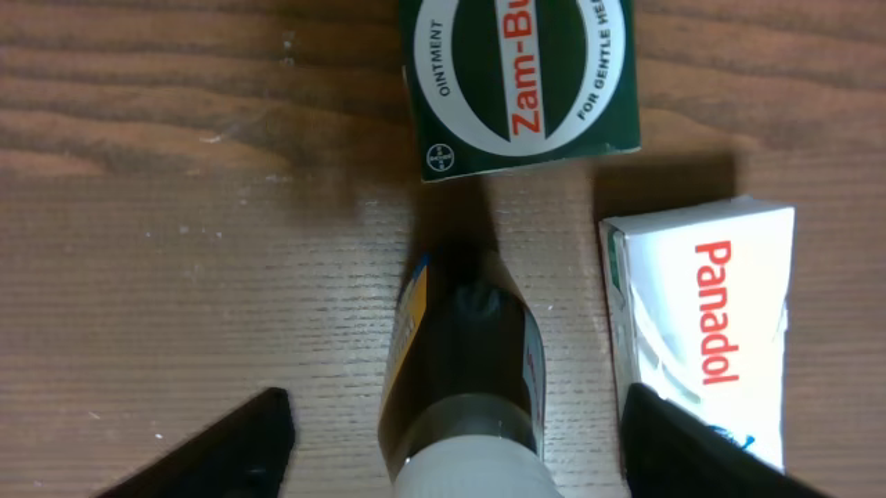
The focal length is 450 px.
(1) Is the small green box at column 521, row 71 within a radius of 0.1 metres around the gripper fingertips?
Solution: Yes
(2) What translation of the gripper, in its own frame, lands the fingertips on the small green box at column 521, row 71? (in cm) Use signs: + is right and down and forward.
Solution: (2.0, -6.2, 5.7)
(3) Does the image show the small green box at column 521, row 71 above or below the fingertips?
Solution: Above
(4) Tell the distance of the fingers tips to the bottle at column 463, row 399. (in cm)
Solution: 1.7
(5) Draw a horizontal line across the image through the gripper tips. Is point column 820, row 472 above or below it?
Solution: Below
